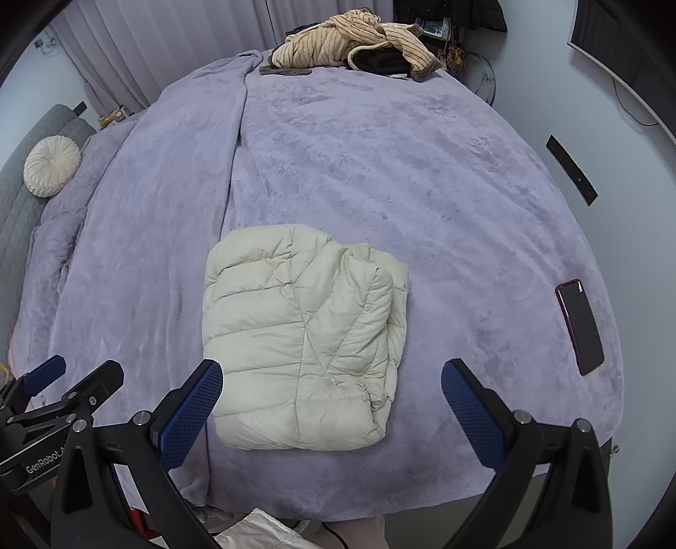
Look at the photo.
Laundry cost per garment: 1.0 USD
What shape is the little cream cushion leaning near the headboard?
Round

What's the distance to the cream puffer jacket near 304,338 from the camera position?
27.7 centimetres

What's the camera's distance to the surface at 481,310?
34.1 centimetres

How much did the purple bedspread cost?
I can't tell the bedspread's price from the photo.

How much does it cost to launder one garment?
Laundering one garment costs 1.0 USD.

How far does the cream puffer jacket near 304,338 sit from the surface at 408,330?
15.4 centimetres

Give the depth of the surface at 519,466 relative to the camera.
4.4 centimetres

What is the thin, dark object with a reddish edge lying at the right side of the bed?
A smartphone

